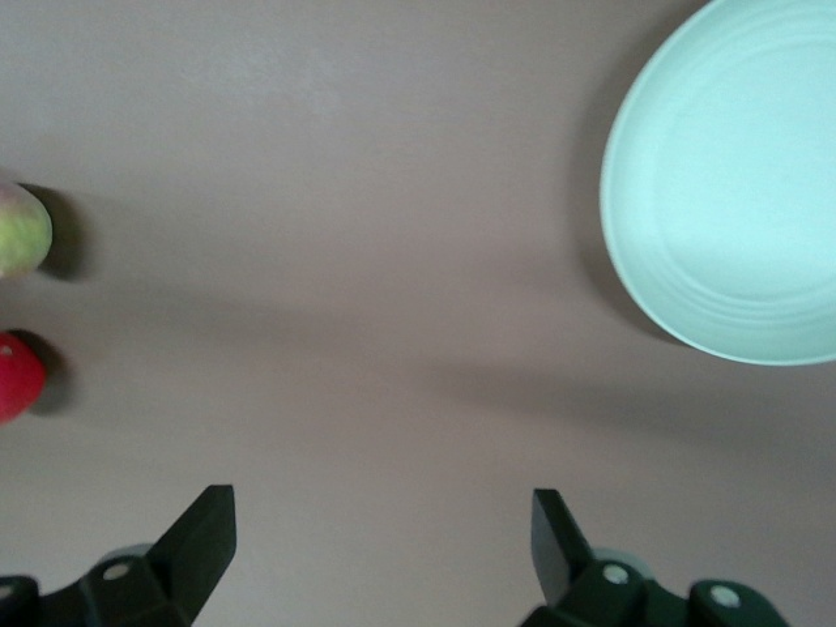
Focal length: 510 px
Question: Dragging the red apple-like fruit located at (21, 369) to the left in the image: away from the centre or toward the centre?
A) away from the centre B) toward the centre
Answer: A)

Question: From the viewpoint of someone looking out from the camera, is the green plate located at (719, 176) on their left or right?
A) right B) left
Answer: A)

Question: After turning this image 90 degrees to the left, is the green plate located at (719, 176) in the top or bottom half?
A) bottom B) top
Answer: B)

